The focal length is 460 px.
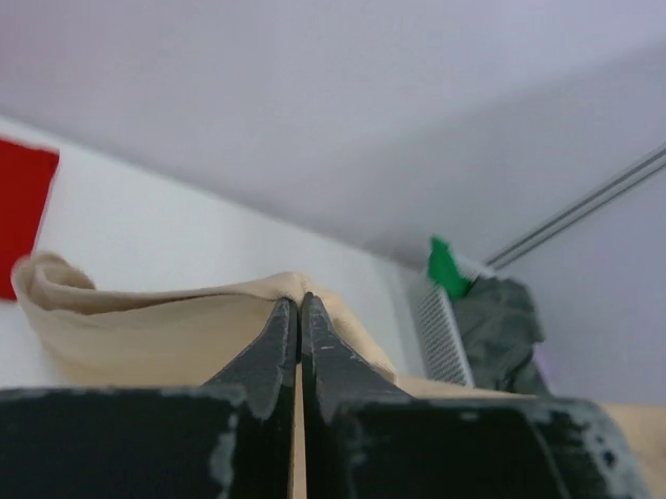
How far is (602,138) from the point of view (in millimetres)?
812

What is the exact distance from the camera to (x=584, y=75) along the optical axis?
2.300ft

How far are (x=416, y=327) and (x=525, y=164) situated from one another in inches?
14.06

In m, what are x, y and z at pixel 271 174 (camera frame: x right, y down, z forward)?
(-0.102, -0.124, 0.753)

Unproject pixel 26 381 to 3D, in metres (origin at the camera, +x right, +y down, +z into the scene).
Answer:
(-0.309, 0.134, 0.438)

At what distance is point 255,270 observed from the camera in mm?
713

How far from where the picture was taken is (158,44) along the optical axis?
0.555 metres

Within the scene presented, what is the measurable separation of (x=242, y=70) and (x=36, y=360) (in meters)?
0.428

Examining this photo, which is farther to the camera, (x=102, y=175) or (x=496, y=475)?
(x=102, y=175)

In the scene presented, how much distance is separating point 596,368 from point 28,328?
2.927ft

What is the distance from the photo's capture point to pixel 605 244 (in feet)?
2.933

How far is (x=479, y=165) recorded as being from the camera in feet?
2.673

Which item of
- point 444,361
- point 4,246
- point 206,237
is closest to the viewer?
point 4,246

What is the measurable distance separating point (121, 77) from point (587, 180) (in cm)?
83.0

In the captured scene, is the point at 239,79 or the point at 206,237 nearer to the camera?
the point at 239,79

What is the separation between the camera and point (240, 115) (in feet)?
2.144

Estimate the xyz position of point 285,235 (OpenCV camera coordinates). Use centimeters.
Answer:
(-8.5, -2.4, 80.6)

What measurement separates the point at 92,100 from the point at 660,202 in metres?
0.952

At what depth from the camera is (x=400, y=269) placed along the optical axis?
971mm

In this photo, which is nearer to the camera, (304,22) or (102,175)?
(304,22)

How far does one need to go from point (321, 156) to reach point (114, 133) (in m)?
0.313

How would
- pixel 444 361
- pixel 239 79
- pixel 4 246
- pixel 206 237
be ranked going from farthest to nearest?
pixel 444 361 > pixel 206 237 > pixel 239 79 > pixel 4 246

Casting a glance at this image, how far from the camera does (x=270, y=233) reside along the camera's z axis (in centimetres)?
78.5
